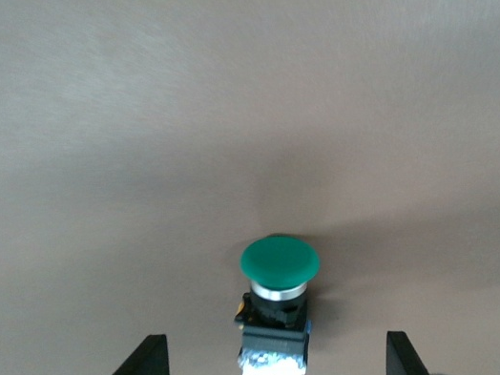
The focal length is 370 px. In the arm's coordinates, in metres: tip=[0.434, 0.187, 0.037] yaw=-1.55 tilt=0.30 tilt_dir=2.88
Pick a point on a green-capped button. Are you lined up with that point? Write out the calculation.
Green-capped button: pixel (279, 261)
Spot straight below the gripper: (284, 315)
Offset right in the image ≈ -0.002 m
Offset up in the image ≈ 0.026 m
Image right, in the arm's axes = (cos(yaw), sin(yaw)) = (cos(-1.55), sin(-1.55)) = (0.021, -1.000)
Image up, in the arm's axes = (-sin(yaw), cos(yaw)) = (1.000, 0.021)
Move = offset right × image right + offset up × image up = -0.002 × (0.021, -1.000) + 0.026 × (1.000, 0.021) = (0.026, 0.003) m
New position = tip + move = (0.434, 0.187) + (0.026, 0.003) = (0.460, 0.190) m
Distance to move = √(0.026² + 0.003²) = 0.026 m
Lined up (within 0.02 m)? 0.026 ≥ 0.02, so no
